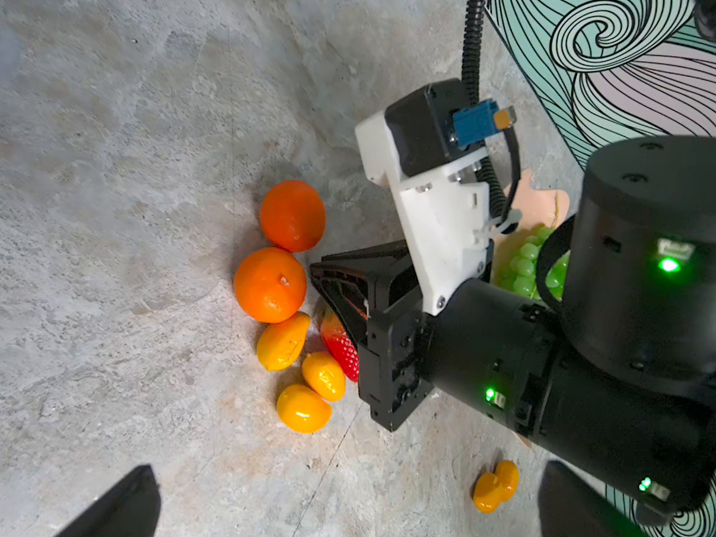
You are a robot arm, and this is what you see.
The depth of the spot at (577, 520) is 8.2 centimeters.
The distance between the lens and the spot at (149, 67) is 21.1 centimeters.
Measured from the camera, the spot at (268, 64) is 26.3 centimeters away.
